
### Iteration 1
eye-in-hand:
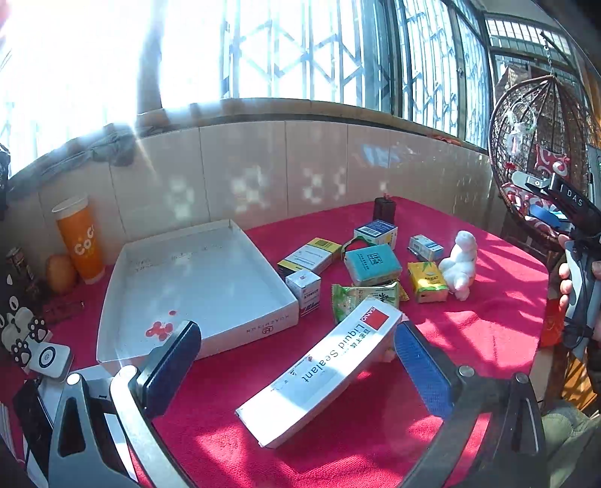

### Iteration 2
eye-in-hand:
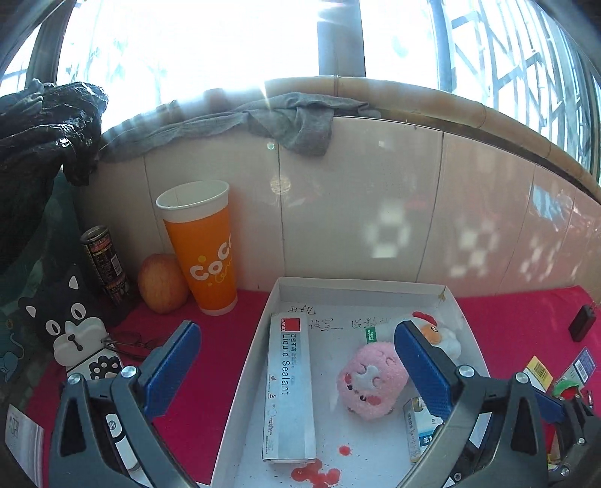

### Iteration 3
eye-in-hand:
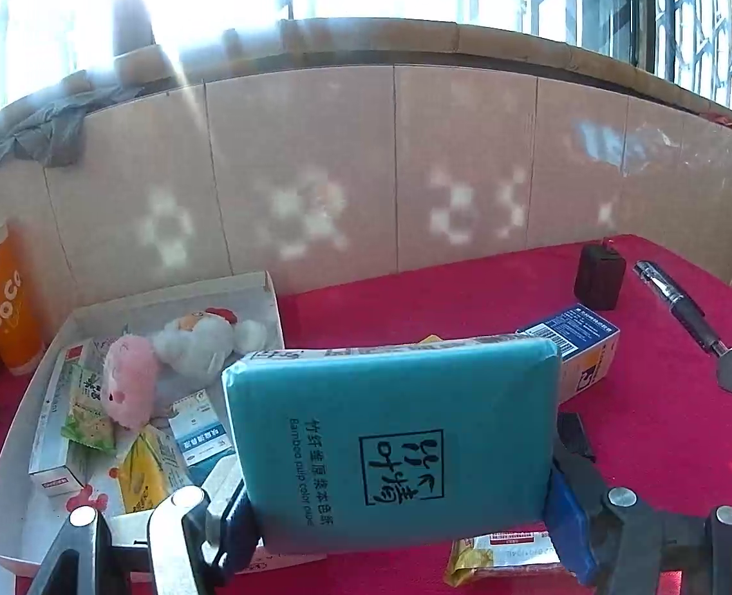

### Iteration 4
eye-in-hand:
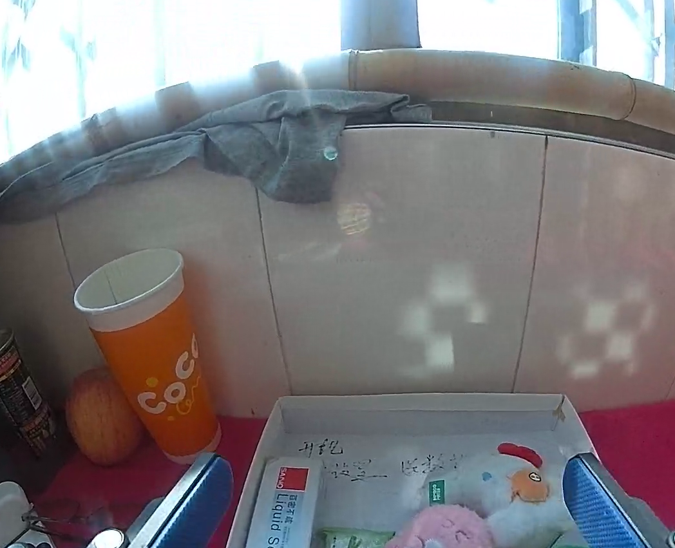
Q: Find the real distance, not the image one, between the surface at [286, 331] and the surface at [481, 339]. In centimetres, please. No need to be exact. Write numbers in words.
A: Sixteen centimetres.
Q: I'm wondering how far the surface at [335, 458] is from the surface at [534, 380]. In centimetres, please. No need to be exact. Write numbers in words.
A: Nineteen centimetres.
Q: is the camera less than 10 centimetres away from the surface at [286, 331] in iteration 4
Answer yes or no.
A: No.
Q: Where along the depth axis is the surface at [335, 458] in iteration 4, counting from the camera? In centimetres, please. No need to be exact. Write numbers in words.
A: Thirty centimetres.
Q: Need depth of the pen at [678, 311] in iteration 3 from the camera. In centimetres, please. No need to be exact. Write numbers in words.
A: Fifteen centimetres.
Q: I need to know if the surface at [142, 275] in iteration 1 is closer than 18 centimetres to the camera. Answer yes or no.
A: No.
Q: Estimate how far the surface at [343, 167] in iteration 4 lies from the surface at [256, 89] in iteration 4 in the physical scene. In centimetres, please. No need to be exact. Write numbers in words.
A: Nine centimetres.
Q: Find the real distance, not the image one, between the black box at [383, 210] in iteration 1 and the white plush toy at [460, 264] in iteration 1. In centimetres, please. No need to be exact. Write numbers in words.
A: Twenty-six centimetres.
